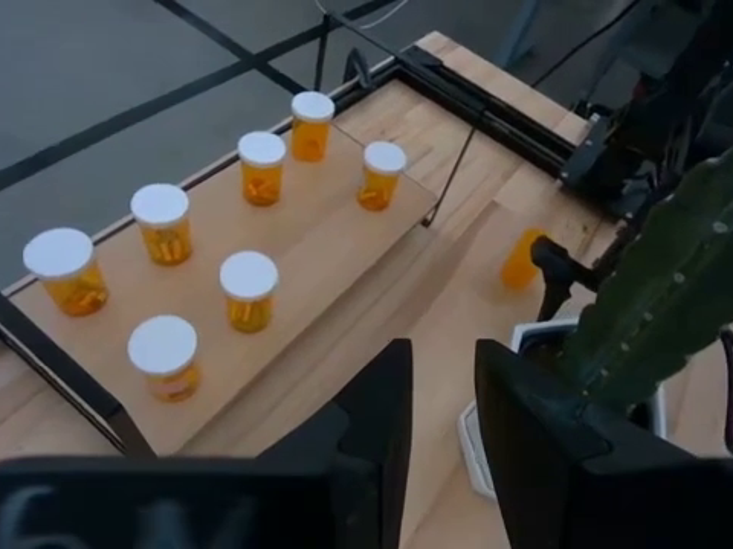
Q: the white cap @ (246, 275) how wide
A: 43 mm
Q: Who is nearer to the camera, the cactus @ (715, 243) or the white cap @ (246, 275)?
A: The cactus
